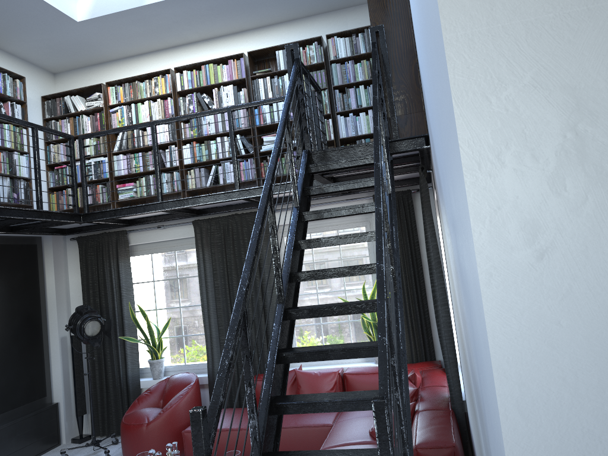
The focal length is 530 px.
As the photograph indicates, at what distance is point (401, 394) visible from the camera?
2.08 metres

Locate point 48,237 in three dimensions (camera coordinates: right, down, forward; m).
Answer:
(-3.07, 0.37, 6.34)

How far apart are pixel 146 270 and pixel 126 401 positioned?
1519 millimetres

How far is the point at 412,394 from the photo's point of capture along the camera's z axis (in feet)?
13.6

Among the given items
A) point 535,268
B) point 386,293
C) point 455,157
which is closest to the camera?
point 535,268

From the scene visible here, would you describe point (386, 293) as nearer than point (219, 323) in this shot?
Yes

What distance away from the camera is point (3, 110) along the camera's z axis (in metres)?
5.53

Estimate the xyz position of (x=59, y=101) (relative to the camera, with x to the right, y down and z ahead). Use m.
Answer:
(-2.99, -1.28, 6.43)

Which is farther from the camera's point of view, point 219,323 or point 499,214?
point 219,323

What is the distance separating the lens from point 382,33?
3.70m

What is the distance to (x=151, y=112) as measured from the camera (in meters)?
6.12

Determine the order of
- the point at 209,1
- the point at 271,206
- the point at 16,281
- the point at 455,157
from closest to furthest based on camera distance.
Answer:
1. the point at 455,157
2. the point at 271,206
3. the point at 209,1
4. the point at 16,281

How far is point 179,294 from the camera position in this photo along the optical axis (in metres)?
6.30

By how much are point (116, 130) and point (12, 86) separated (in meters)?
1.33

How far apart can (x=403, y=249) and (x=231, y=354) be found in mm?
3795

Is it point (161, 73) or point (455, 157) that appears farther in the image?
point (161, 73)

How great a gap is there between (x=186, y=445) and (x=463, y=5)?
4.81 metres

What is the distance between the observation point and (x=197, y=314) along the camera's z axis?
20.5ft

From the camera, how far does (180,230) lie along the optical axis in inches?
245

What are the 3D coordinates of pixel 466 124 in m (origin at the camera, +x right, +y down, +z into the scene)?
(0.32, -0.16, 1.04)

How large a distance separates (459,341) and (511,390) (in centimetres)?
228

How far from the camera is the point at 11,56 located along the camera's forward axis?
6.10 metres

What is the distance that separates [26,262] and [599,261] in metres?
6.32
